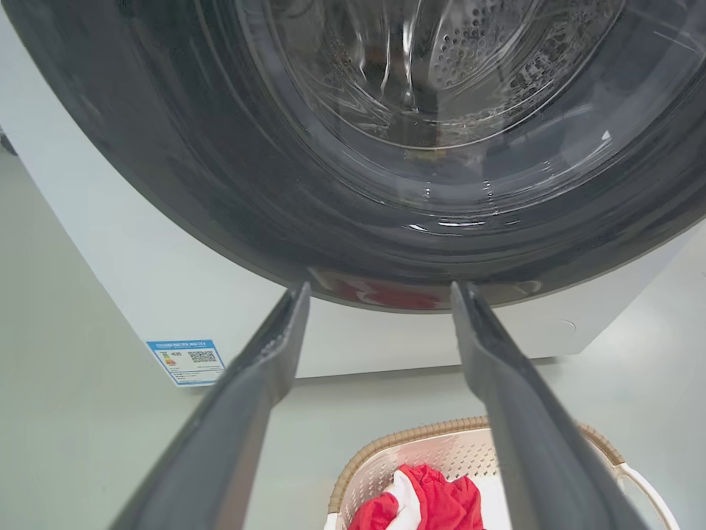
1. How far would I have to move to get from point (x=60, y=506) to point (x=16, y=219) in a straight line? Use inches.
23.3 in
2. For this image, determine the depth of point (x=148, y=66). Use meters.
0.200 m
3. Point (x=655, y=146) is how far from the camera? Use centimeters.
26.9 cm
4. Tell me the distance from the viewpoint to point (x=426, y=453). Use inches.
14.8 in
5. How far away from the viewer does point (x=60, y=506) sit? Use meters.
0.402 m
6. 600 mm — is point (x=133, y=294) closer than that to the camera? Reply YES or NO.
YES
